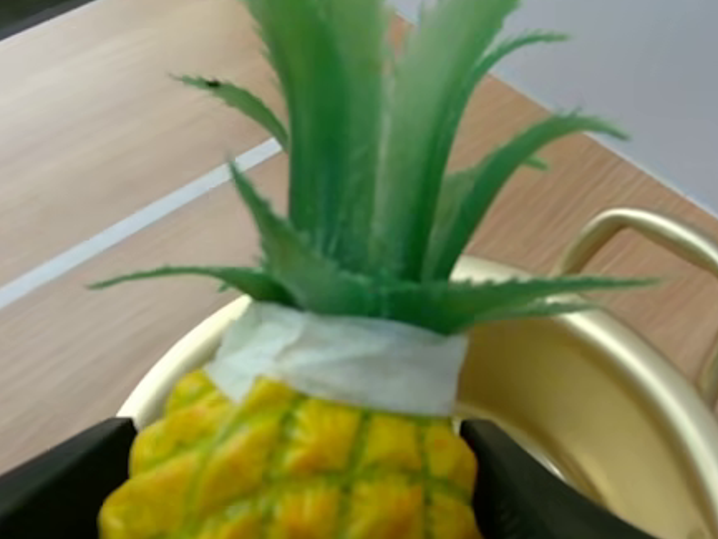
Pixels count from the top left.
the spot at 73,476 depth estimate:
9.6 cm.
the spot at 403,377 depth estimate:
9.1 cm.
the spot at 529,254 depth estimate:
28.2 cm.
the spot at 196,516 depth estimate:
8.1 cm.
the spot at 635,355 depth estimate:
16.3 cm.
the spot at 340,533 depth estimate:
7.9 cm.
